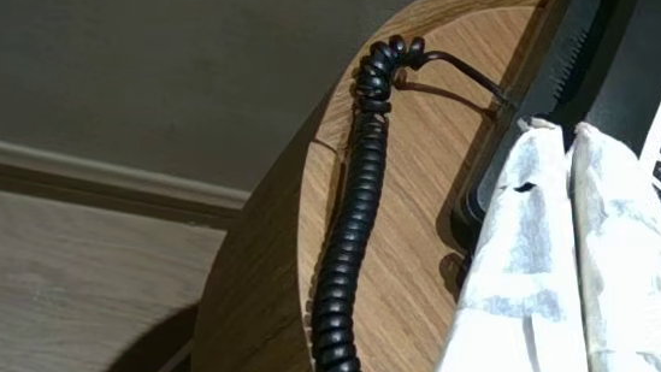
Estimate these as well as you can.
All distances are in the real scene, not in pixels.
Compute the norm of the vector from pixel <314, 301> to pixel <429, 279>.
6.2 cm

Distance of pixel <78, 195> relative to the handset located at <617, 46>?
68.0 cm

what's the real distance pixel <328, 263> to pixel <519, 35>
20.6 cm

